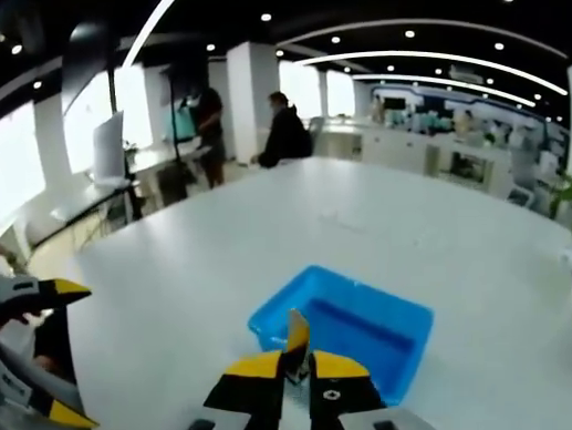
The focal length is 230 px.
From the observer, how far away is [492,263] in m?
0.325

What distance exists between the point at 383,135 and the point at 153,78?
3.767m

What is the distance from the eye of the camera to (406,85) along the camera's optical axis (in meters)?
4.262

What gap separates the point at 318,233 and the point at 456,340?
0.332 m

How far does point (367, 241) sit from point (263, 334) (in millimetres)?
300

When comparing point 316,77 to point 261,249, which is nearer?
point 261,249

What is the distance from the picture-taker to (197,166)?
2133 mm

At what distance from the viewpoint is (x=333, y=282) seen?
0.280 meters

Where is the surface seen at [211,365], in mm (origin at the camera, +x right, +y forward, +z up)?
(-89, 222, -171)

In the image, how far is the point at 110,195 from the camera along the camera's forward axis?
22.55 inches

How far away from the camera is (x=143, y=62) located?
2.837 m

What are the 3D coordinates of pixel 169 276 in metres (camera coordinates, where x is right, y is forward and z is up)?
(-0.212, 0.378, -0.107)

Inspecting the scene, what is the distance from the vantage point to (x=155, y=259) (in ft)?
1.407

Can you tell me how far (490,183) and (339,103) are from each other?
4278 mm

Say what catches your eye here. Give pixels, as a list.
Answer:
- tweezers (297, 337)

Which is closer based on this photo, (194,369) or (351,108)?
(194,369)

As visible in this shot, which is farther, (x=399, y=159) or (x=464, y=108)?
(x=464, y=108)

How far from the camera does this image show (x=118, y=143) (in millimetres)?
573
